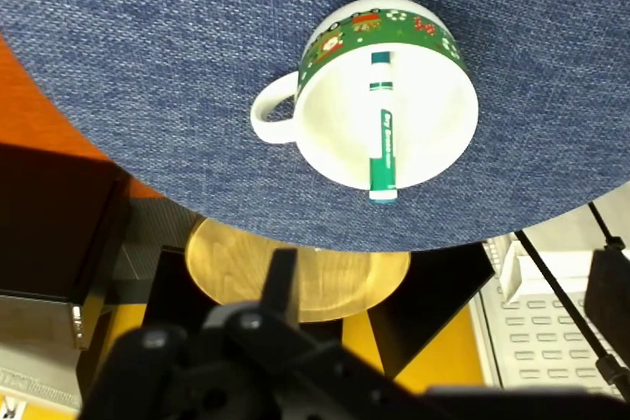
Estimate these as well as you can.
Let's figure out how wide the white-and-green cup is. Tell me briefly.
I'd estimate 13.0 cm.
What's the distance from my viewpoint to the navy-draped round table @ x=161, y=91? Tell me briefly.
42.6 cm or so.
Depth reading at the marker? Tell me briefly.
37.3 cm.
